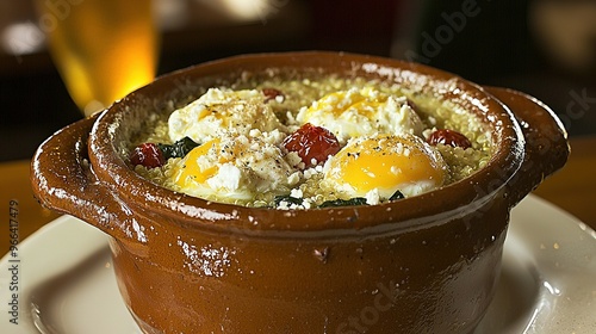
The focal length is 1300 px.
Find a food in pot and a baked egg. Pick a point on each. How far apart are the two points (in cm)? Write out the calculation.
Food in pot: at (310, 143), depth ≈ 51.2 cm
Baked egg: at (362, 113), depth ≈ 53.9 cm
Offset across the image ≈ 2.5 cm
Depth offset = 53.9 − 51.2 = 2.7 cm
Total distance = √(offset across the image² + depth offset²) = √(2.5² + 2.7²) = 3.7 cm
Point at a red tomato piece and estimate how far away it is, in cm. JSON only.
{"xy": [312, 143], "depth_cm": 51.3}
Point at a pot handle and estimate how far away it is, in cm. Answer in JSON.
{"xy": [75, 180], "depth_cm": 49.7}
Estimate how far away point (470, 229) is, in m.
0.479
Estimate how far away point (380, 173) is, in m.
0.485
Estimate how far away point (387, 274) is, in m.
0.465
